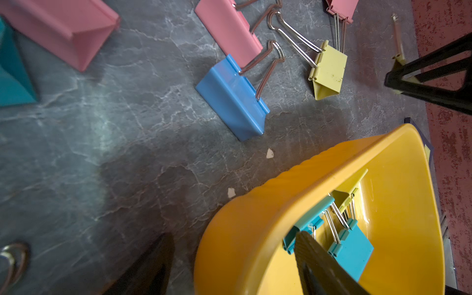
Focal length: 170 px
Reading the picture upward from its lower edge, which comes last, the blue clip seen at x=225, y=88 or the pink clip seen at x=71, y=27?
the pink clip

Moving straight at a fixed speed, which of the blue clip seen at x=225, y=88 or the pink clip seen at x=71, y=27 would take the camera fewer seconds to touch?
the pink clip

If the gripper's shell got scuffed by the pink clip seen at x=71, y=27, which side, left or right in the camera's view, would the scuff most likely be on?
left

With the least rotation, the arm should get the pink clip seen at x=71, y=27 off the edge of the image. Should the camera yaw right or left?
right

